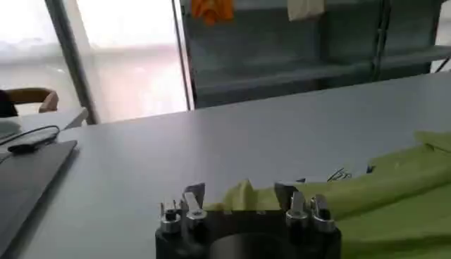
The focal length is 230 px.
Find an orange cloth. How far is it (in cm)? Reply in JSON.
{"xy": [210, 13], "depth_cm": 100.4}
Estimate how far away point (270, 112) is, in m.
0.534
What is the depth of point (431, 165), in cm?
29.4
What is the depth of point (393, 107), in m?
0.503
